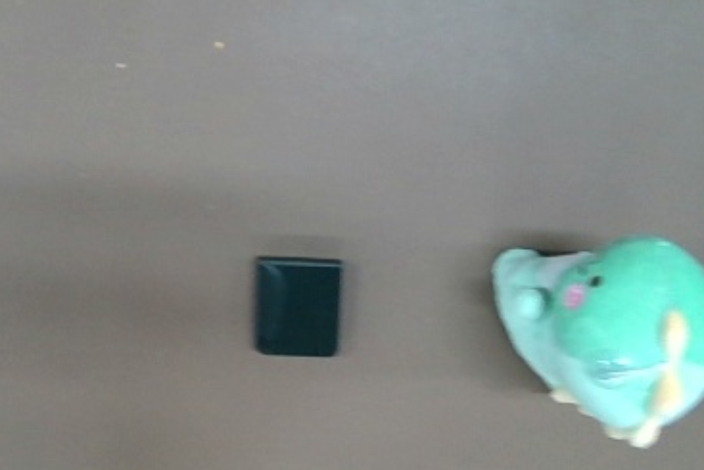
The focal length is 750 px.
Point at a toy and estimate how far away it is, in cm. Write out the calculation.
Position in the image: (620, 327)
Endpoints: (605, 249), (626, 438)
Apparent span = √((626 - 605)² + (438 - 249)²) = 190 px
True span ≈ 12.2 cm
Depth = focal length × true span / apparent span = 750 × 12.2 / 190 = 48.2 cm
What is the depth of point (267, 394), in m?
0.66
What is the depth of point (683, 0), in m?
0.57
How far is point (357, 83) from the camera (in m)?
0.60
